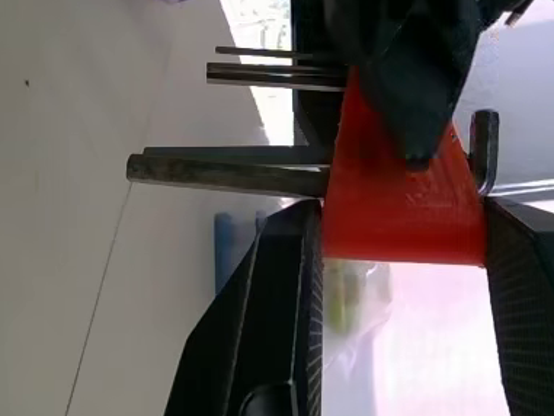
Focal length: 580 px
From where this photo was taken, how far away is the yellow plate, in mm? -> I'd need a view that shows the yellow plate, and this one doesn't.
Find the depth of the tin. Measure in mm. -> I'd need a view that shows the tin, and this one doesn't.
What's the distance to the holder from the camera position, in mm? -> The depth is 97 millimetres.
